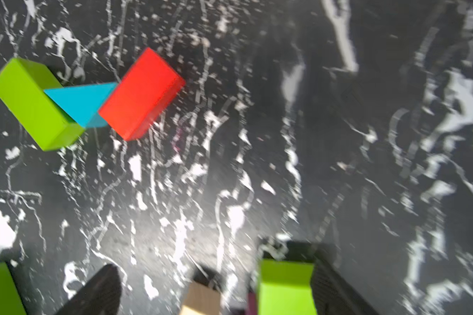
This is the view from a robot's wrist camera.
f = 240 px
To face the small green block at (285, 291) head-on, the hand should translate 4.2cm right and 7.9cm down.
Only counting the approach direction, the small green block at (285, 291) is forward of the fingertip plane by 4.6cm.
